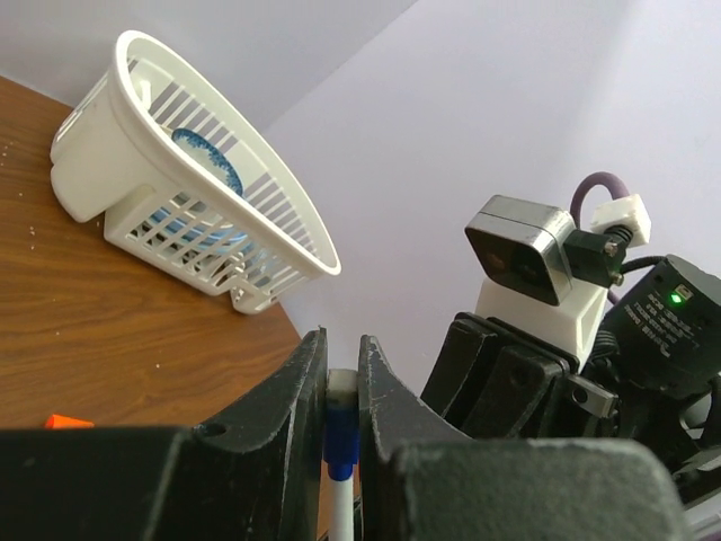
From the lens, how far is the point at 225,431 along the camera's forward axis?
0.238 feet

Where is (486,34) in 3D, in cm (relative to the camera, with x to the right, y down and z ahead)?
(22.1, -44.8, 81.4)

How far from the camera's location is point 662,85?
2.360 ft

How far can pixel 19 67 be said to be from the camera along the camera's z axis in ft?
1.79

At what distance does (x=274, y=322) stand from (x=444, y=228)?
1.161 feet

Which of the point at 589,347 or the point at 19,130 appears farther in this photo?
the point at 19,130

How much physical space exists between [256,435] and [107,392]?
0.40 meters

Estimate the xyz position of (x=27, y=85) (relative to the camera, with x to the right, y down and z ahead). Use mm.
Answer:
(-442, -246, 564)

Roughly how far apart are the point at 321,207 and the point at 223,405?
0.48 metres

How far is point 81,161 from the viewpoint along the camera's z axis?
0.46 metres

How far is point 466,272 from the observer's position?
0.80 metres

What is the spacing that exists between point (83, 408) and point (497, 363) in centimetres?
35.5

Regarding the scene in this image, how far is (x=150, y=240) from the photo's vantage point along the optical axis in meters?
0.52

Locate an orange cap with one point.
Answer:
(68,423)

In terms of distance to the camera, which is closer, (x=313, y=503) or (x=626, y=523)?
(x=626, y=523)

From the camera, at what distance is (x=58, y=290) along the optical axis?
16.36 inches

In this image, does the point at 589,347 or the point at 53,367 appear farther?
the point at 53,367

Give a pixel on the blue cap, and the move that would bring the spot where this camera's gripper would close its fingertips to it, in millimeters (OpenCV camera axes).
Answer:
(340, 423), offset (0, 19, -20)

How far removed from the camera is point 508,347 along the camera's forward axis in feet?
0.61
